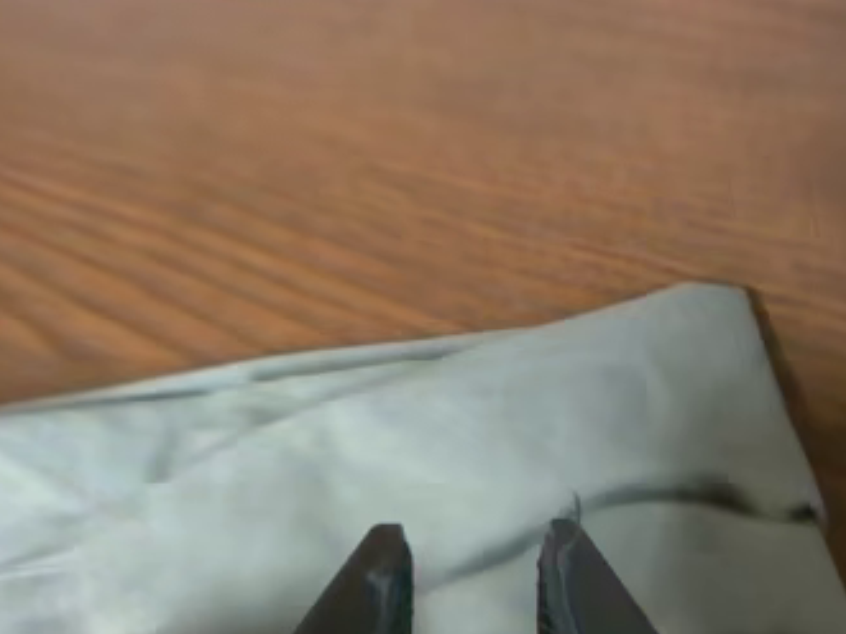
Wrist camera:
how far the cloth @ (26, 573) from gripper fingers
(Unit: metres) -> It's 0.215 metres.
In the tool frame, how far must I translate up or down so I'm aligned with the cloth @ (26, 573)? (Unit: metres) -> You'd move 0.114 metres down.
